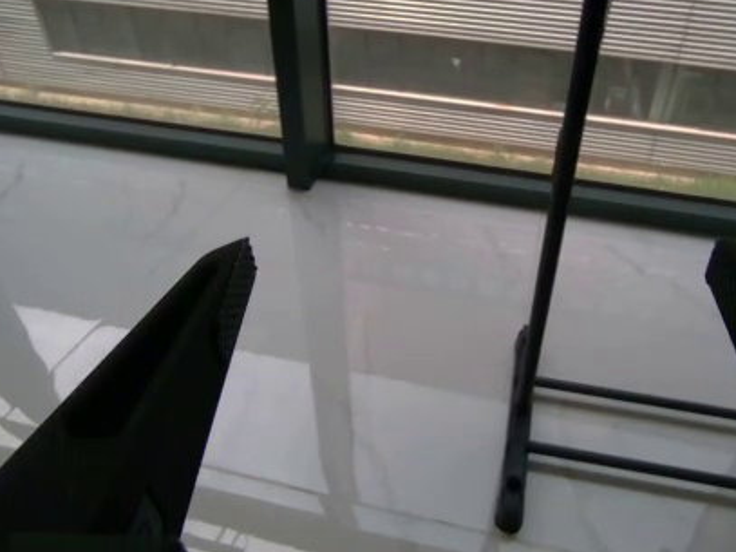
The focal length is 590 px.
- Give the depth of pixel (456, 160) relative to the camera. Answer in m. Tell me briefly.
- The distance from the camera to pixel (456, 160) is 1.54 meters.
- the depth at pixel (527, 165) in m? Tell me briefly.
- In this image, the depth of pixel (527, 165) is roughly 1.49 meters.
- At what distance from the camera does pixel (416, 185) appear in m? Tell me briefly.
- The estimated depth of pixel (416, 185) from the camera is 1.50 meters.
